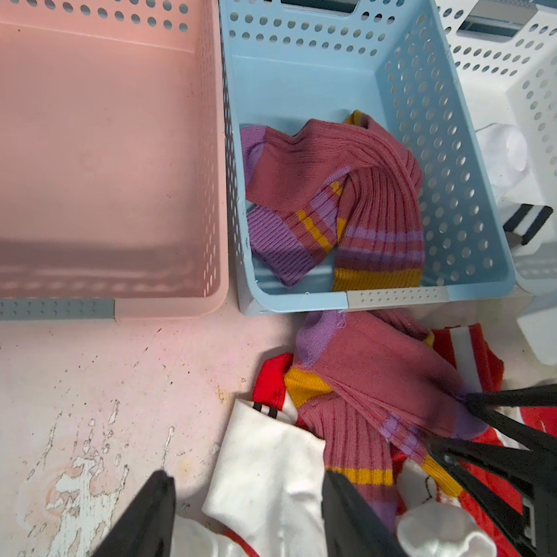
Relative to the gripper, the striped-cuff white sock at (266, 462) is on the right.
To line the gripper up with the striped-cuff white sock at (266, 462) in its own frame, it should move 1.3 cm to the right and 12.1 cm down.
